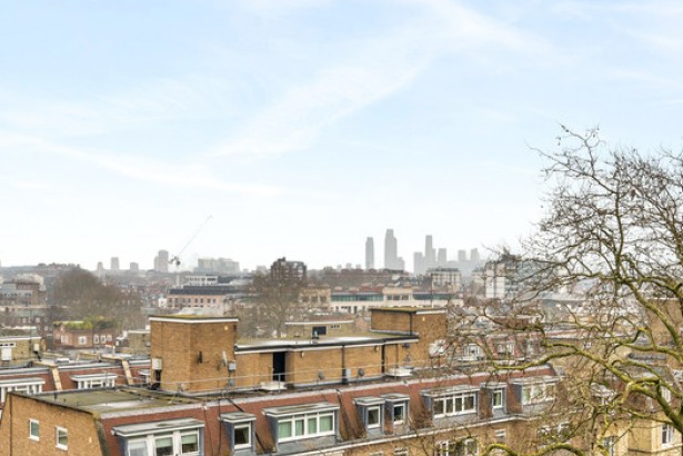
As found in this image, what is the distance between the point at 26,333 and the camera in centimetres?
7656

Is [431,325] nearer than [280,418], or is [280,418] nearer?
[280,418]

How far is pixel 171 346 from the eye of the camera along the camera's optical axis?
29.9 meters

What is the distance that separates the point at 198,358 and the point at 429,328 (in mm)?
13635

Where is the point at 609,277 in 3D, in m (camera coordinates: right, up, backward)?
(4.84, -0.93, -15.57)

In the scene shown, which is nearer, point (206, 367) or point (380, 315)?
point (206, 367)

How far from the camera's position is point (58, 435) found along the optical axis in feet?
76.9

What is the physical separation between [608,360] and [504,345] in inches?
151

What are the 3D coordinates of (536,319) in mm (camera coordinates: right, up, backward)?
(3646, -1751, -15875)

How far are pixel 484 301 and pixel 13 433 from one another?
16.8m

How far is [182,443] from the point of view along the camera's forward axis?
2283 cm

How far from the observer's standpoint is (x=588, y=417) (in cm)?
1465

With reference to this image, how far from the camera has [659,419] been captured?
15453 millimetres

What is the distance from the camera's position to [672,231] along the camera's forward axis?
607 inches

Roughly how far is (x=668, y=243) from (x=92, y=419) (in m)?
14.9

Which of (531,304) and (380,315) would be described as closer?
(531,304)

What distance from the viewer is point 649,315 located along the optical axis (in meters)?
19.0

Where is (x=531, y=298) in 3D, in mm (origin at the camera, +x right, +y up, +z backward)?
(3622, -1386, -16261)

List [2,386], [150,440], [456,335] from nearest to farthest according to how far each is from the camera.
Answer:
[456,335] < [150,440] < [2,386]

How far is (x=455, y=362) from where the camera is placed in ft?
62.6

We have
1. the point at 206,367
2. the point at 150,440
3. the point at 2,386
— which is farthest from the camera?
the point at 2,386

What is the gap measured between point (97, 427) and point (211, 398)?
4696mm

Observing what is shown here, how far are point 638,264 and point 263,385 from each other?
1669 cm
